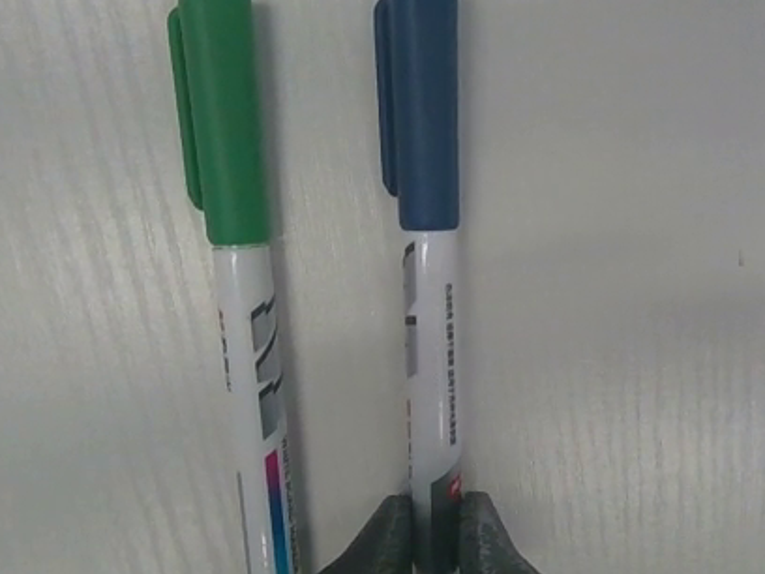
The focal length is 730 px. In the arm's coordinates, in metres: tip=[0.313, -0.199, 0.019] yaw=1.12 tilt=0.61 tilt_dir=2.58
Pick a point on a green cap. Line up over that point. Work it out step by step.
Green cap: pixel (222, 107)
Spot straight below the gripper: (438, 508)
Offset right in the image ≈ -0.035 m
Offset up in the image ≈ 0.074 m
Image right, in the arm's axes = (cos(yaw), sin(yaw)) = (cos(1.12), sin(1.12)) = (0.436, 0.900)
Image up, in the arm's axes = (-sin(yaw), cos(yaw)) = (-0.900, 0.436)
Move = offset right × image right + offset up × image up = -0.035 × (0.436, 0.900) + 0.074 × (-0.900, 0.436) = (-0.082, 0.001) m
Goal = tip + move = (0.313, -0.199) + (-0.082, 0.001) = (0.231, -0.198) m
Distance to move = √((-0.082)² + 0.001²) = 0.082 m
Already lined up (within 0.02 m)? 0.082 ≥ 0.02, so no
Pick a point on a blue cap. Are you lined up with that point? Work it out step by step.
Blue cap: pixel (420, 98)
Spot straight below the gripper: (438, 508)
Offset right in the image ≈ -0.003 m
Offset up in the image ≈ 0.077 m
Image right, in the arm's axes = (cos(yaw), sin(yaw)) = (cos(1.12), sin(1.12)) = (0.436, 0.900)
Image up, in the arm's axes = (-sin(yaw), cos(yaw)) = (-0.900, 0.436)
Move = offset right × image right + offset up × image up = -0.003 × (0.436, 0.900) + 0.077 × (-0.900, 0.436) = (-0.071, 0.031) m
Goal = tip + move = (0.313, -0.199) + (-0.071, 0.031) = (0.242, -0.168) m
Distance to move = √((-0.071)² + 0.031²) = 0.077 m
Lined up (within 0.02 m)? 0.077 ≥ 0.02, so no
